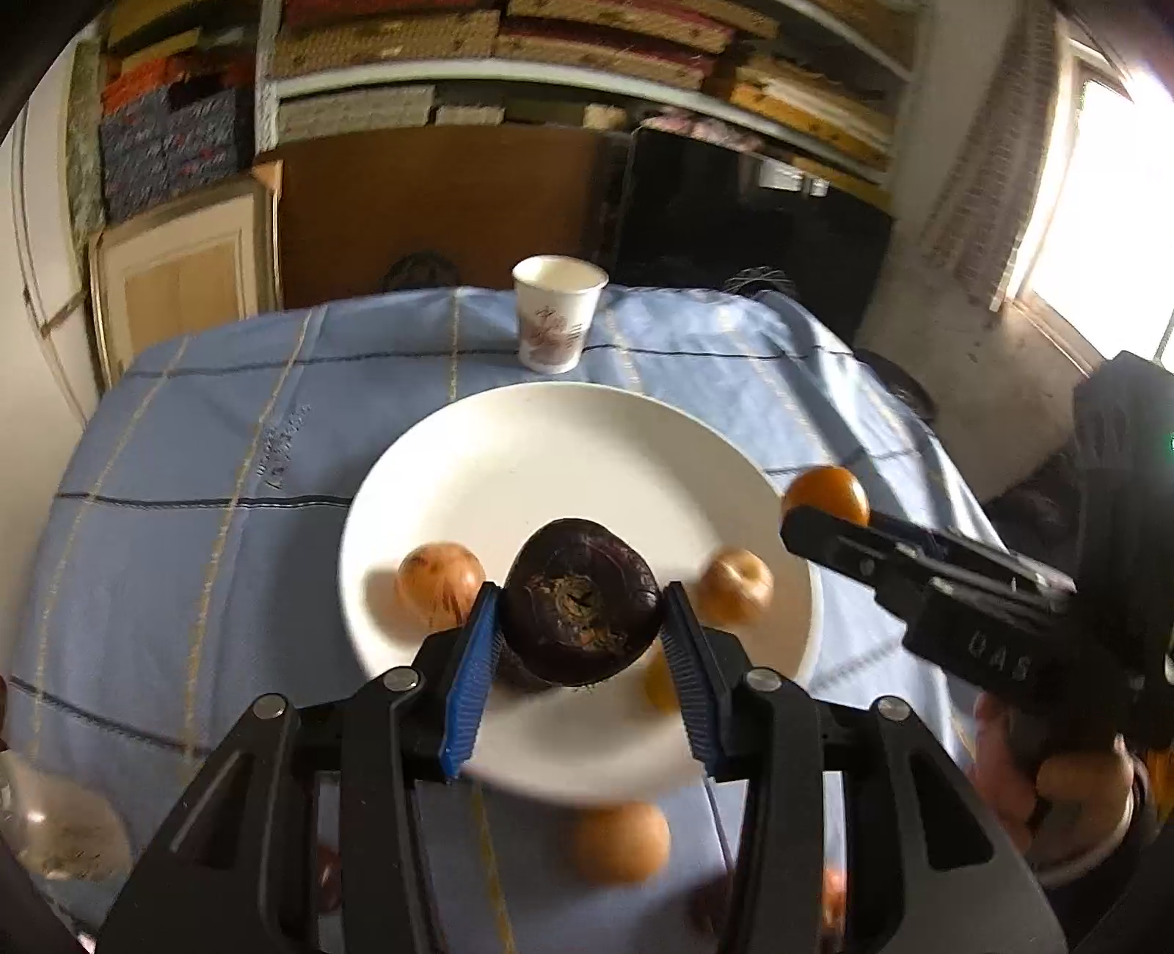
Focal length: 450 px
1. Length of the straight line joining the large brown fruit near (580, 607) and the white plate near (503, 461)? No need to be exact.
Approx. 19 centimeters.
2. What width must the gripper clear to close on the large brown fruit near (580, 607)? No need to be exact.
Approx. 4 centimeters.
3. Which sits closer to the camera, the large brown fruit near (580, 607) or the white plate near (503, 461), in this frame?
The large brown fruit.
